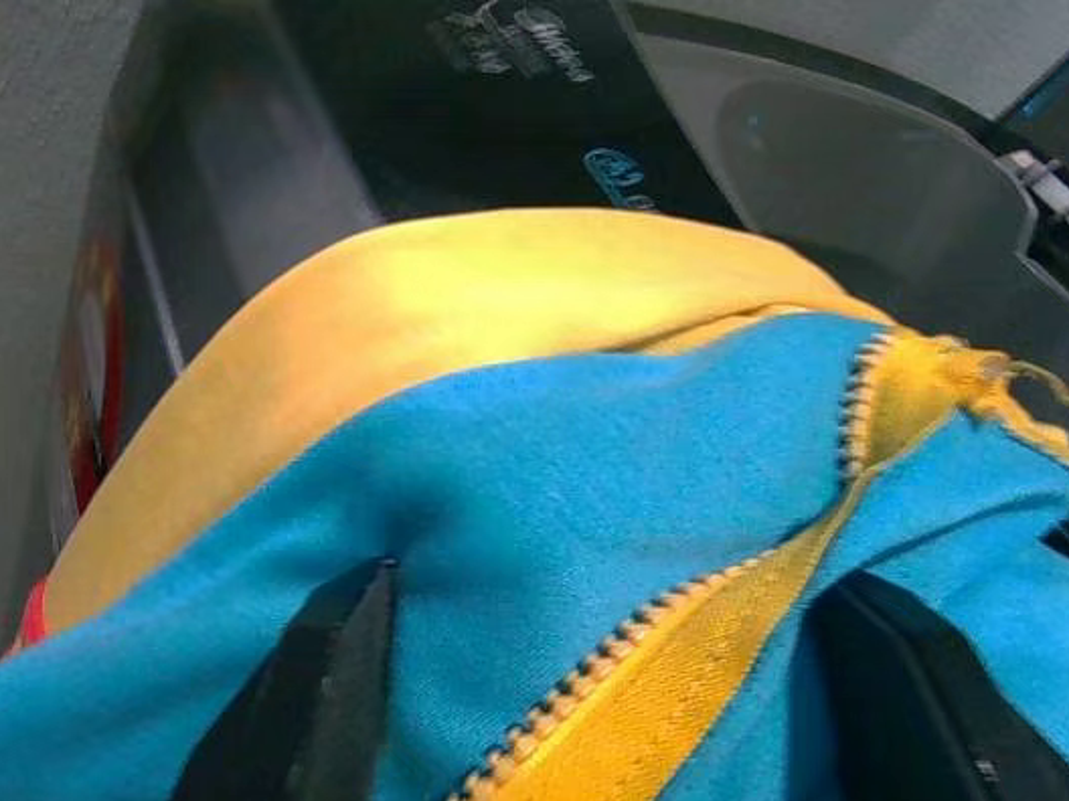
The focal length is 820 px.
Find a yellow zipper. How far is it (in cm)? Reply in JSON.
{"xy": [551, 799], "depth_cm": 8.6}
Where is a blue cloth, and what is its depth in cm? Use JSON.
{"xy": [543, 494], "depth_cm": 10.4}
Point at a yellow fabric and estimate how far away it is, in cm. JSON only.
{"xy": [403, 304], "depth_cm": 13.1}
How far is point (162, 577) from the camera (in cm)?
11.2
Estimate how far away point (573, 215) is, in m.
0.15
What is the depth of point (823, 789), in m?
0.10
